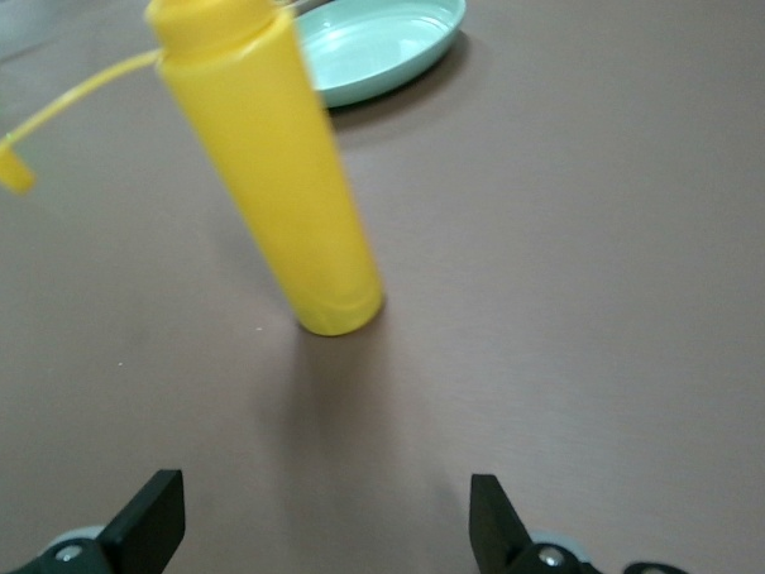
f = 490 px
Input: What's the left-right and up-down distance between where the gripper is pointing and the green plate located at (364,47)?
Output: Approximately 1.5 centimeters right and 26.0 centimeters up.
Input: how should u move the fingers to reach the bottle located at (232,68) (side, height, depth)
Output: Approximately 2.6 centimeters left, 12.8 centimeters up and 1.2 centimeters back.
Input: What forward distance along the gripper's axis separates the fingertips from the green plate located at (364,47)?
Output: 31.1 centimeters along the approach axis.
